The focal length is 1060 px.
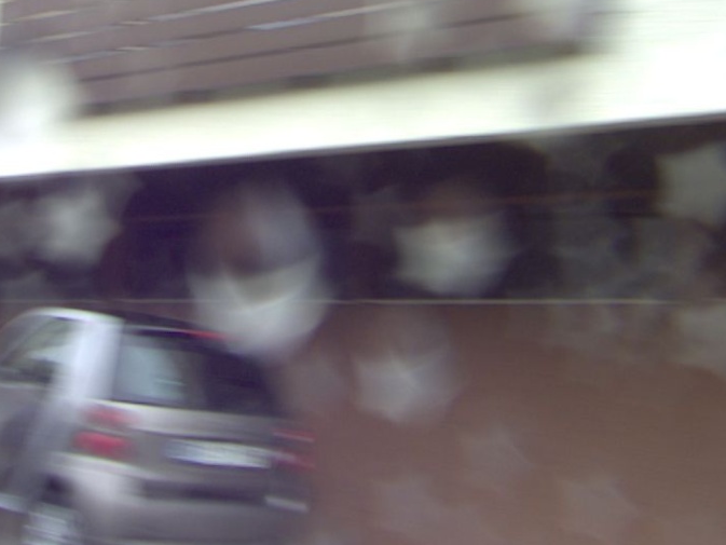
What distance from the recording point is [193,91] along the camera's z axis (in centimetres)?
644

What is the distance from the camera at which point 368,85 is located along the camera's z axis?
240 inches

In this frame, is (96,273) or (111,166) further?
(96,273)

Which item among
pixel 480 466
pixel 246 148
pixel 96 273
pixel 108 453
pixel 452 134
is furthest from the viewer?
pixel 96 273

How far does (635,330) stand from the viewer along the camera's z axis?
715cm

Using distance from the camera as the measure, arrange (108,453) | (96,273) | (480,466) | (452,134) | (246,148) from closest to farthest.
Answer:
(108,453) → (452,134) → (246,148) → (480,466) → (96,273)

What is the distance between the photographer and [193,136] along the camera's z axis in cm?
651

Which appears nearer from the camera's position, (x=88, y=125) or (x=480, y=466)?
(x=88, y=125)

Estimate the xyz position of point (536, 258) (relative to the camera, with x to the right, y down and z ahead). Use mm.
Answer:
(1130, -86, 7645)

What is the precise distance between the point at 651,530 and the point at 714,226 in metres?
1.82

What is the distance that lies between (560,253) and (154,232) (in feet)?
11.2

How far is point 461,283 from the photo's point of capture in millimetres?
7690

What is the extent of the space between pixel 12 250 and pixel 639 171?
17.6 ft

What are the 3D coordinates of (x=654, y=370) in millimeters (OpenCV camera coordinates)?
(1738, 595, 7069)

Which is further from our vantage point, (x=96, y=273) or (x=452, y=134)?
(x=96, y=273)

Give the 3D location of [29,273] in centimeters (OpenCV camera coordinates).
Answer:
(-297, -1, 920)

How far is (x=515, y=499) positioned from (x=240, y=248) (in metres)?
2.75

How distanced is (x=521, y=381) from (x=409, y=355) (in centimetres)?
78

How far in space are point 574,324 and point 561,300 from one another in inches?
6.7

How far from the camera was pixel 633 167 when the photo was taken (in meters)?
7.30

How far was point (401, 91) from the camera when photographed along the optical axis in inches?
238

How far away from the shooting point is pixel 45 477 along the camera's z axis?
5.72 metres

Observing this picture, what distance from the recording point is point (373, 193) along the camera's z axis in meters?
7.75
